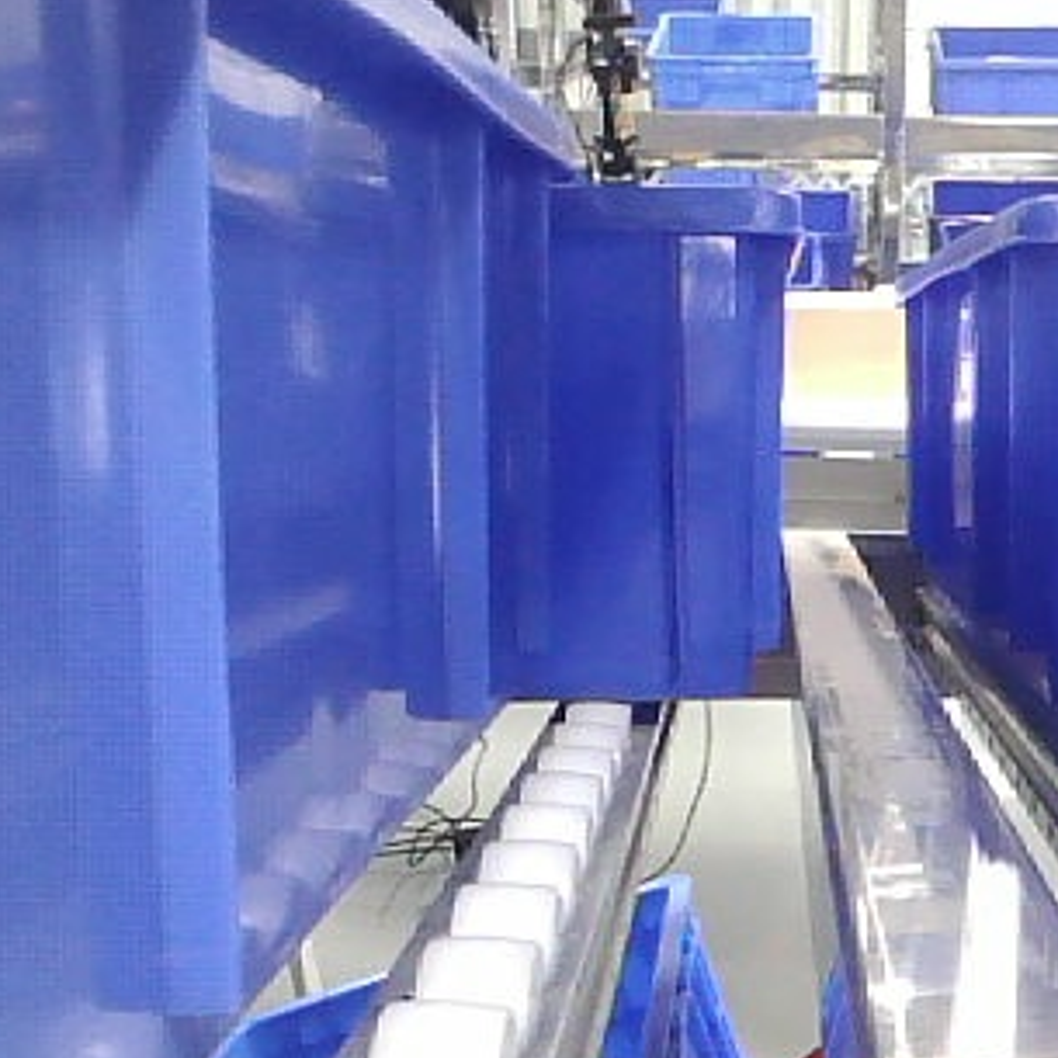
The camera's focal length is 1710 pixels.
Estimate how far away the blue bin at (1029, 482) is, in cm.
59.9
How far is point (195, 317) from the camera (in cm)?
23.7
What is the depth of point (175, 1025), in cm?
26.5
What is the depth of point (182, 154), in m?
0.23
